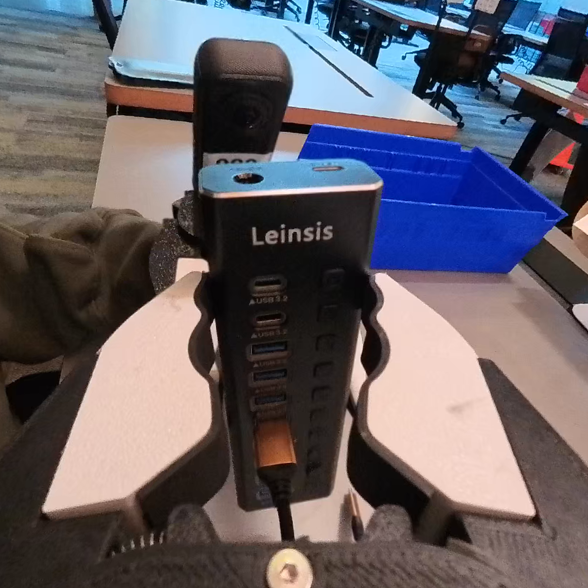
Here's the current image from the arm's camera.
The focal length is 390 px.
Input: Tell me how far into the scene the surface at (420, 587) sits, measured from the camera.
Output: 4.8 cm.
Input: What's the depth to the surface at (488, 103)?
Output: 494.7 cm.
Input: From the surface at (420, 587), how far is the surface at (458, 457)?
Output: 2.5 cm.
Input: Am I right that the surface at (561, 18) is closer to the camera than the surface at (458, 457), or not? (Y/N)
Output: N.
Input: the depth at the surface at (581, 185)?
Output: 210.0 cm.
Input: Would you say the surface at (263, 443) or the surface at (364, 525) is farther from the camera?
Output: The surface at (364, 525).
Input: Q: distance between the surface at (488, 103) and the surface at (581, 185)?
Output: 347.2 cm.
